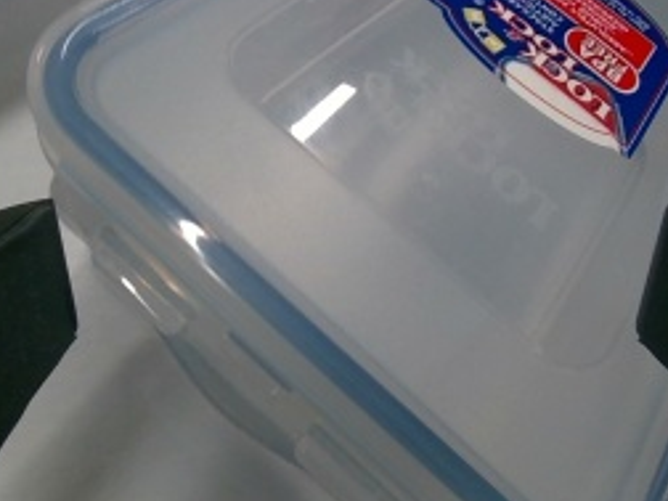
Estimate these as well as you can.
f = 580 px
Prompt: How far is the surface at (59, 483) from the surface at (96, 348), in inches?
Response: 1.2 inches

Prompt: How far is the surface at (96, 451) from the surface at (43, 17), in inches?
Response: 5.1 inches

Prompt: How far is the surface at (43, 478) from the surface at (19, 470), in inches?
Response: 0.2 inches

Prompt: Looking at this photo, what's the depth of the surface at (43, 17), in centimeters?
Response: 17.0 centimeters

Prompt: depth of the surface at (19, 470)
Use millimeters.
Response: 121 millimeters

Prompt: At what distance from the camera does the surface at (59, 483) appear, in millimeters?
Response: 122 millimeters

